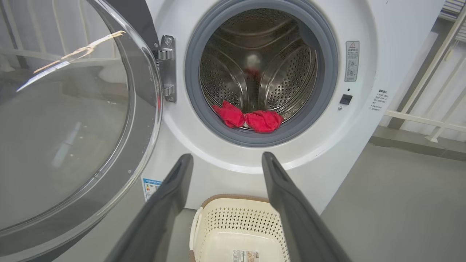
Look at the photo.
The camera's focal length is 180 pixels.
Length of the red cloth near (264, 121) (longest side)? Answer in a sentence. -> Measured end to end, the red cloth near (264, 121) is approximately 4.1 inches.
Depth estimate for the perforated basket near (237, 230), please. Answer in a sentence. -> The perforated basket near (237, 230) appears at a camera distance of 22.6 inches.
